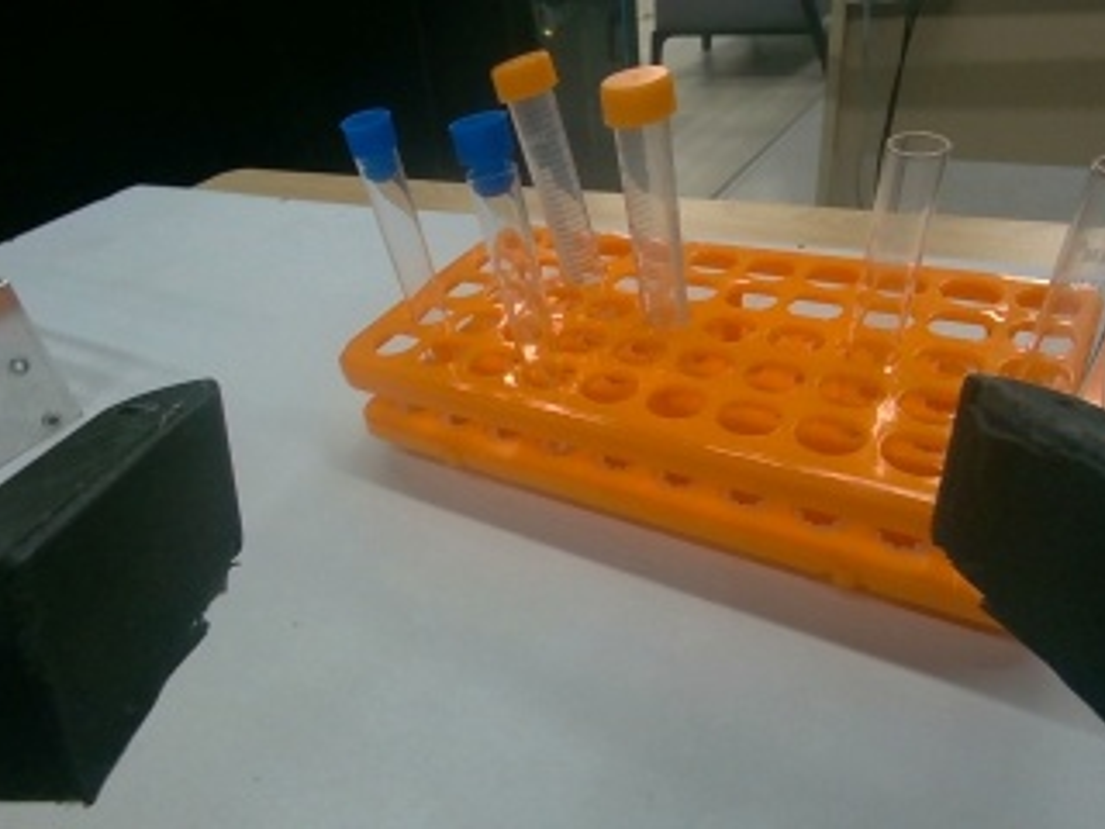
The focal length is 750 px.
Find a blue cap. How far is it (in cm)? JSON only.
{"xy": [485, 129], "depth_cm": 25.0}
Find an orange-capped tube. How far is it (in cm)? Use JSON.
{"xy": [640, 105], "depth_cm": 21.1}
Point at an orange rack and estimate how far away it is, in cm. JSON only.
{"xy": [733, 430], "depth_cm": 21.6}
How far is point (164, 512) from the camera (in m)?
0.08
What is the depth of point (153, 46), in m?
1.00
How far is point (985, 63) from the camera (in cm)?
125.9
